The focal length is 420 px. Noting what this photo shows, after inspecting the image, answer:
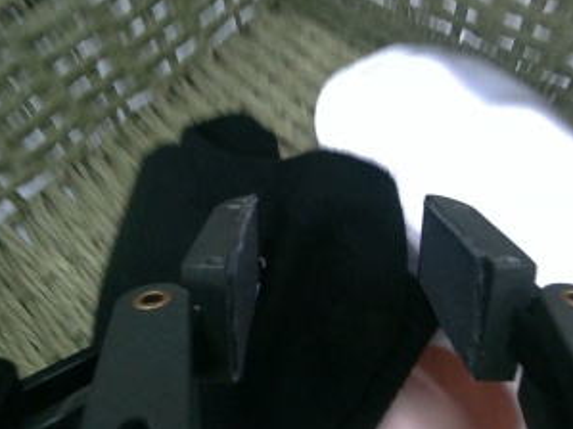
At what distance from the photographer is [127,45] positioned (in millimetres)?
158

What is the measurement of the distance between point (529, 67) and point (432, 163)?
6.5 centimetres

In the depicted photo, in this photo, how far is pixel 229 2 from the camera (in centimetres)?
17.5

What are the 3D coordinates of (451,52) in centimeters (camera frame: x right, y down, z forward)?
(6.6, -6.4, 16.1)

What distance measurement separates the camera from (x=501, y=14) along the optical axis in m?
0.144

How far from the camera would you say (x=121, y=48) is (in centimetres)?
15.7

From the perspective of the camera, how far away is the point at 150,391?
52mm

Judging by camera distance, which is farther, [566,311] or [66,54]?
[66,54]

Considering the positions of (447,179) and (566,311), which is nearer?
(566,311)

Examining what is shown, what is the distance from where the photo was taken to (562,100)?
0.149 meters

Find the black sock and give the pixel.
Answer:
(324, 267)

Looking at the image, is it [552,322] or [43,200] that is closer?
[552,322]

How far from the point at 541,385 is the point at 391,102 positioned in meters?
0.105

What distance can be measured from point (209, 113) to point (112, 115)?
0.128 ft

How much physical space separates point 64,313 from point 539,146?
0.169m

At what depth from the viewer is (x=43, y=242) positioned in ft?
0.530

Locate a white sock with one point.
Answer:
(497, 159)

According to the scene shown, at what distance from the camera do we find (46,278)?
0.155 metres

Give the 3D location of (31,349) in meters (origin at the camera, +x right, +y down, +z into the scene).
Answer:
(-0.086, 0.046, 0.145)
